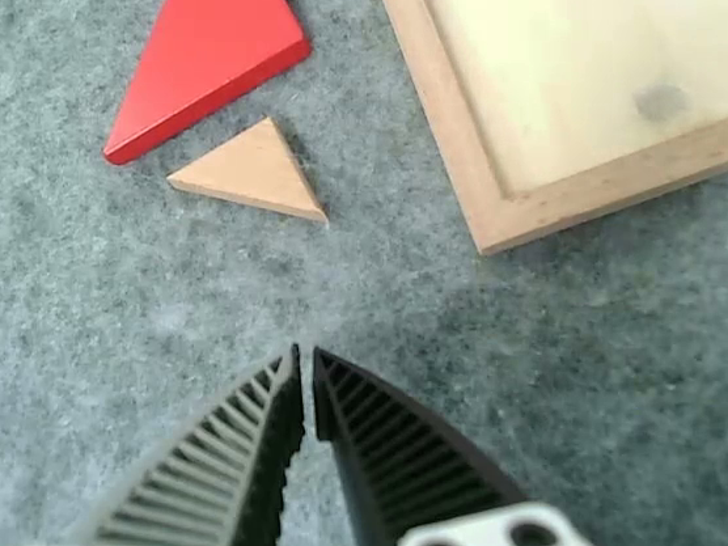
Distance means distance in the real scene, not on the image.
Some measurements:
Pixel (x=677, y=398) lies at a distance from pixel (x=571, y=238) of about 4 cm.
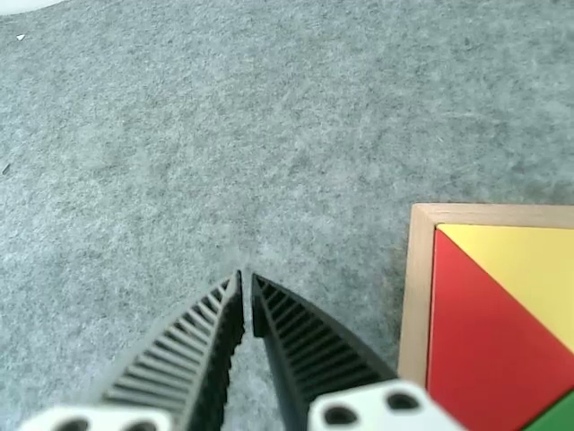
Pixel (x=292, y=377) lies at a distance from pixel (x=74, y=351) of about 14 cm.
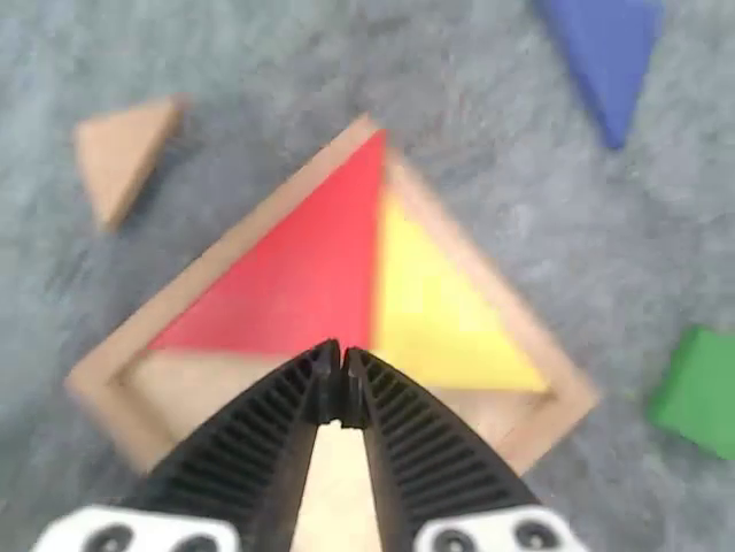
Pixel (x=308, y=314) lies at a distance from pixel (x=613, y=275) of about 11 cm.
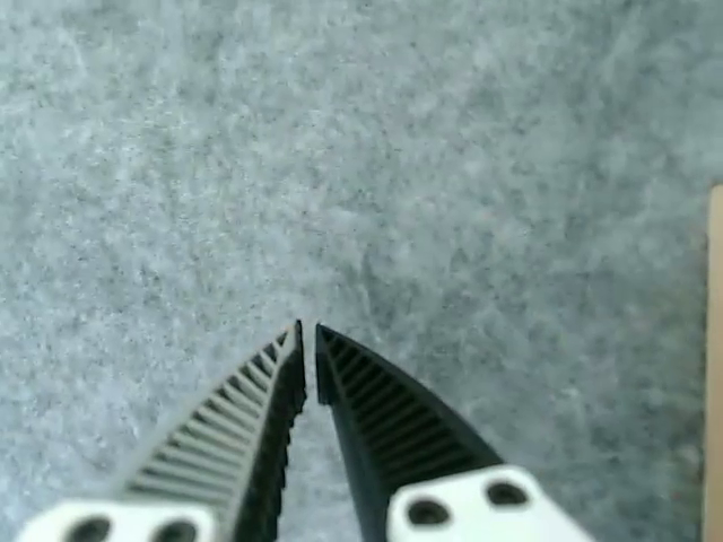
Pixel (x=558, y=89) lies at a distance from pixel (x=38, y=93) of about 18 cm.
